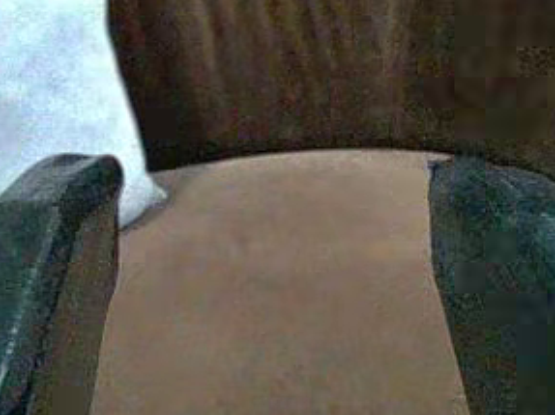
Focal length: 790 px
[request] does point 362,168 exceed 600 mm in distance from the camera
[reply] Yes
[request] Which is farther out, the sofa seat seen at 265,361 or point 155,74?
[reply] point 155,74
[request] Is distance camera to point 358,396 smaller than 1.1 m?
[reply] Yes
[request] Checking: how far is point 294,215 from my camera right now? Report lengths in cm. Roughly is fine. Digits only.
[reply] 62
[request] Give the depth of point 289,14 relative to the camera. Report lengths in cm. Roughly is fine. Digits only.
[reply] 76
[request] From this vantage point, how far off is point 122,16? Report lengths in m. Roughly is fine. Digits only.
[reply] 0.76
